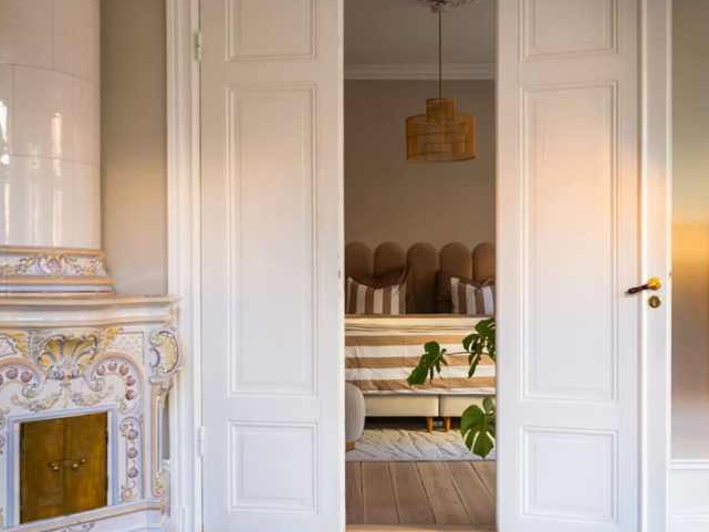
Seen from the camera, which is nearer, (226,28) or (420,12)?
(226,28)

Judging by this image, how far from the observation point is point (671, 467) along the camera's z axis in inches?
117

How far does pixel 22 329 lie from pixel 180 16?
4.39 feet

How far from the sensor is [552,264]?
112 inches

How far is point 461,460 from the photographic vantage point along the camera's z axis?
4.22 meters

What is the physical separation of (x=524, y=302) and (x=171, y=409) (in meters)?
1.40

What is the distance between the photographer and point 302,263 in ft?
9.76

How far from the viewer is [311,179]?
2967mm

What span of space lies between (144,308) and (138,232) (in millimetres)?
457

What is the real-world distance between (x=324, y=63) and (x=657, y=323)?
156 cm

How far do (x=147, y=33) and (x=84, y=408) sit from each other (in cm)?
143

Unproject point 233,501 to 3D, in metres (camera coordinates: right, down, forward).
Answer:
(-0.46, 0.90, 3.03)

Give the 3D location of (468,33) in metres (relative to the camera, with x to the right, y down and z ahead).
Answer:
(0.92, -1.86, 6.11)

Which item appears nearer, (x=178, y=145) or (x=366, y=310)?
(x=178, y=145)

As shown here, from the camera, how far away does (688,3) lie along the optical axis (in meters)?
2.94

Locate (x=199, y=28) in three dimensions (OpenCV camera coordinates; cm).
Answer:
(-60, -92, 299)

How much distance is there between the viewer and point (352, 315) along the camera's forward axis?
563cm

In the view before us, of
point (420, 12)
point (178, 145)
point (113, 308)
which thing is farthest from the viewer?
point (420, 12)

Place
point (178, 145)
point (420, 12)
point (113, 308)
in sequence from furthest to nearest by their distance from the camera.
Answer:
1. point (420, 12)
2. point (178, 145)
3. point (113, 308)

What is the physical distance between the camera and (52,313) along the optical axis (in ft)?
7.95

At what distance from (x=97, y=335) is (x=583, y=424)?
173cm

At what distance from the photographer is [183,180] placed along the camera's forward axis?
118 inches

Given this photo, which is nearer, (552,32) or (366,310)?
(552,32)
